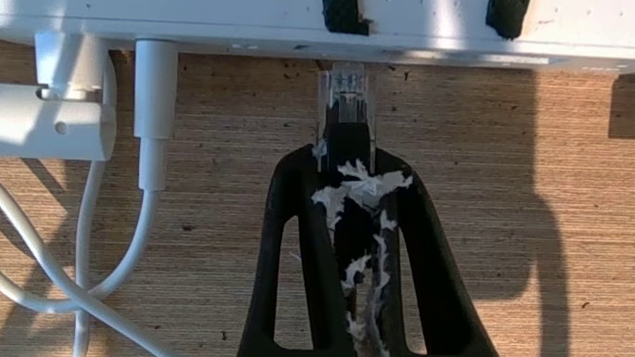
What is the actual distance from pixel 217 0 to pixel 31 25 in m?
0.033

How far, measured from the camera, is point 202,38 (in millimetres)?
107

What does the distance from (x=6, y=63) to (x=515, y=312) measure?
0.443 ft

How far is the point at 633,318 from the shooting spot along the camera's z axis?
0.158 m

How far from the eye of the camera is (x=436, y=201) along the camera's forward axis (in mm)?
148

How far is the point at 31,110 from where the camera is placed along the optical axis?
109 millimetres

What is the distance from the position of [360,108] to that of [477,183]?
4.9cm

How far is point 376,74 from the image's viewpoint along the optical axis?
14.2cm

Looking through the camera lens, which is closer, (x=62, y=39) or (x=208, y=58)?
(x=62, y=39)

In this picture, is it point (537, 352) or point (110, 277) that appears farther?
point (537, 352)

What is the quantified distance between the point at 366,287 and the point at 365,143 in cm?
2.6

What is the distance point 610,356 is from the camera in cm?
15.8

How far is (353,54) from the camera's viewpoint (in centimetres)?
11.7

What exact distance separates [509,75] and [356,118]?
0.053 meters

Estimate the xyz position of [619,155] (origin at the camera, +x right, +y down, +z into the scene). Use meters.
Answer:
(0.075, -0.006, 0.153)

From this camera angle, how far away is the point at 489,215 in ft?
0.493

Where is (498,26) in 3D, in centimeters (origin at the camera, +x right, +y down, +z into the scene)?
(3.2, -2.7, 11.0)

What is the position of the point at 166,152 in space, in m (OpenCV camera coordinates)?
(-0.034, -0.006, 0.135)

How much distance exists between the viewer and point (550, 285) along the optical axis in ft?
0.505
